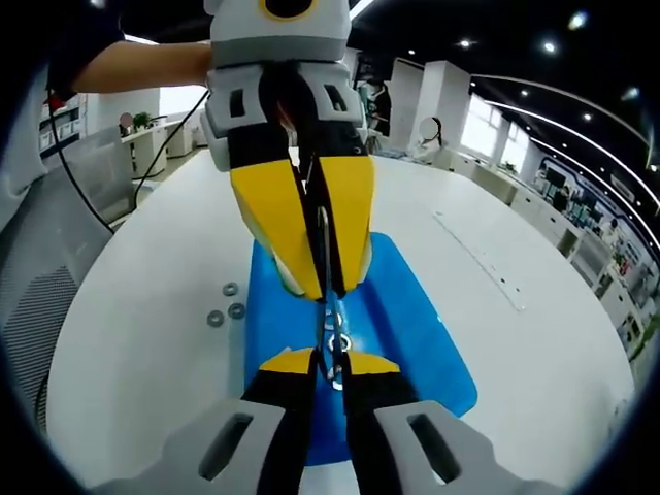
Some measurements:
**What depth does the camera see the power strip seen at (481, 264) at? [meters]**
That's 0.29 m.

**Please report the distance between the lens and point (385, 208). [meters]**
Around 0.39 m.

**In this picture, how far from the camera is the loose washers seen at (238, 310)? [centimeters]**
Approximately 17 cm.

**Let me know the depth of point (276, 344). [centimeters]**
Roughly 15 cm.

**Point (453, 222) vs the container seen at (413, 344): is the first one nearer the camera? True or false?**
false

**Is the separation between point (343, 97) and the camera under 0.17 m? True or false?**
true

